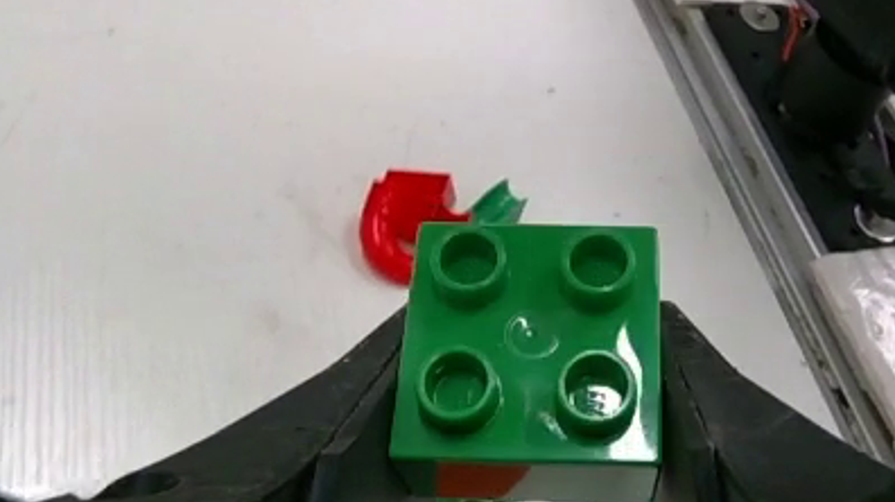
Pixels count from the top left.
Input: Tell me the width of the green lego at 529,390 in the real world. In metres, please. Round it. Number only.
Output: 0.03
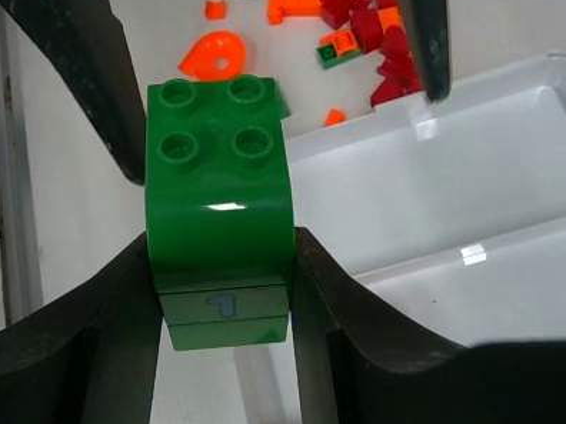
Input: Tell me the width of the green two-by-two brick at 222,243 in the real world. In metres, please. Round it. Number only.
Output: 0.03
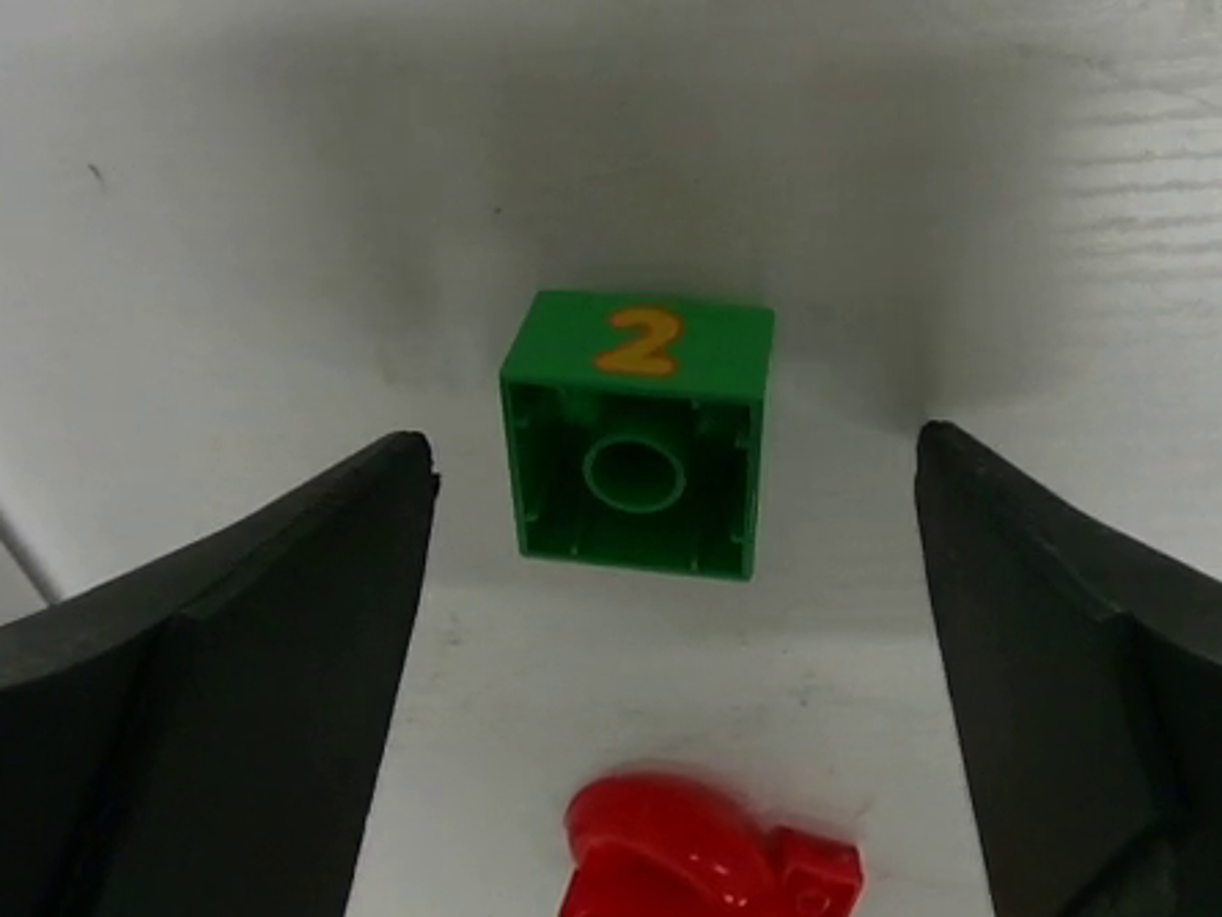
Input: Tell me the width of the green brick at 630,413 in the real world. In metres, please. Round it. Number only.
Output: 0.03
